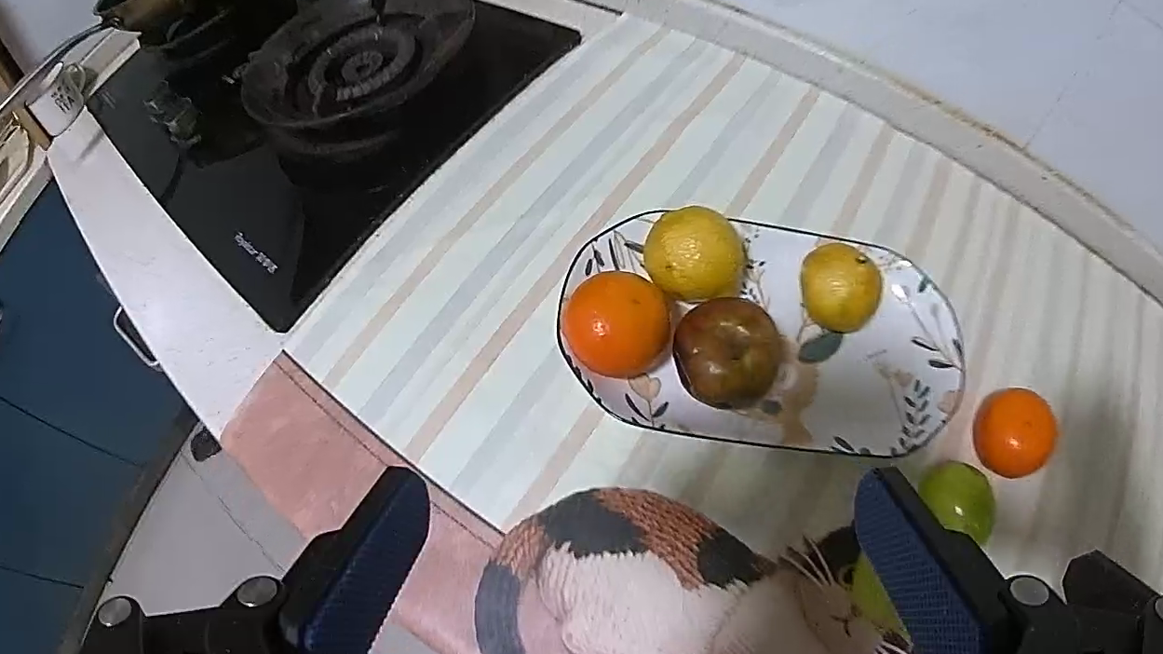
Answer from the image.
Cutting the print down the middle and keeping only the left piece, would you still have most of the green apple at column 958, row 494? no
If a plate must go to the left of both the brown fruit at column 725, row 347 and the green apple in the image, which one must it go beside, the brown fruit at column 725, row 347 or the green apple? the brown fruit
